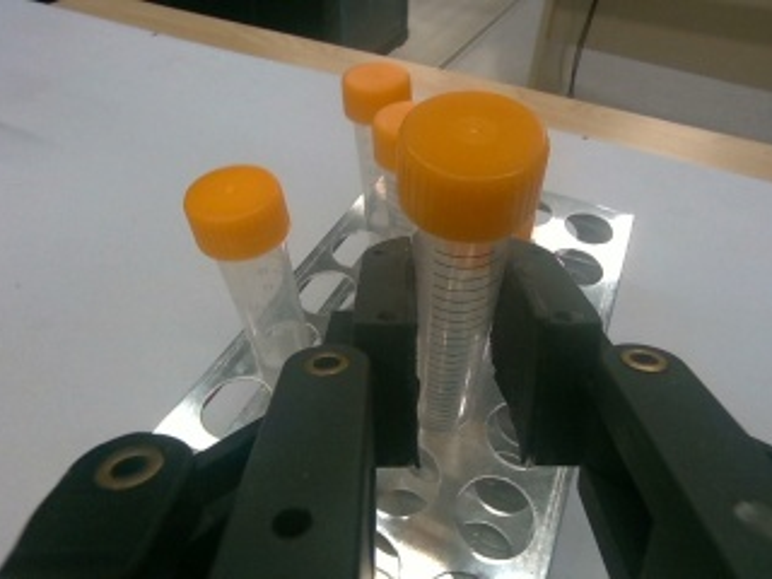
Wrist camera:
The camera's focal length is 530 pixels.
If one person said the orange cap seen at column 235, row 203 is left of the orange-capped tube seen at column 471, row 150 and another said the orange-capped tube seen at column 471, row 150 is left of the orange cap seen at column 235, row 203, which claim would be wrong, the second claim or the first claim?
the second claim

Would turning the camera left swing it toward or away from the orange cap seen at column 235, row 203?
toward

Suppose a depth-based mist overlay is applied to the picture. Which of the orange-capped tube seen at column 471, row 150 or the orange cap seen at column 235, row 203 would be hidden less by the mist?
the orange-capped tube

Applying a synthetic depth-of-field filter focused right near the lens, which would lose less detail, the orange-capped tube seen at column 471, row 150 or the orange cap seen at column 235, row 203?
the orange-capped tube

